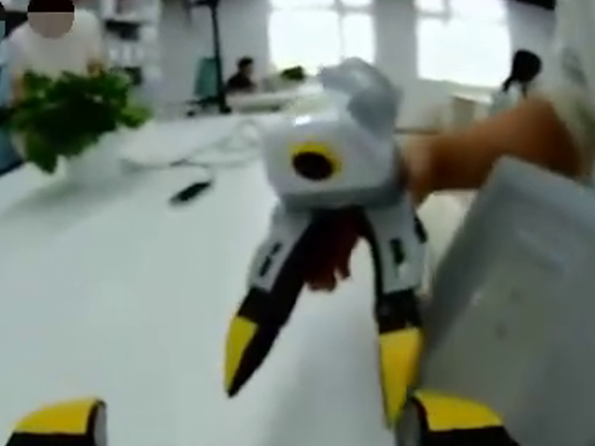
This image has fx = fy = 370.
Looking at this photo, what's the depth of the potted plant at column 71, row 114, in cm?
Close to 63.9 centimetres.
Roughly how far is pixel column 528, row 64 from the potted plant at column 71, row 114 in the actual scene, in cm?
Around 195.2 centimetres, point to point.
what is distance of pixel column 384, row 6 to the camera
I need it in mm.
Depth: 4449 millimetres.
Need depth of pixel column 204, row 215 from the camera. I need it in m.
0.600 metres or so.
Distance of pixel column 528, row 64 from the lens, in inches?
58.3 inches, roughly.
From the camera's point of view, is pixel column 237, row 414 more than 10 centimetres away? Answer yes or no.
yes
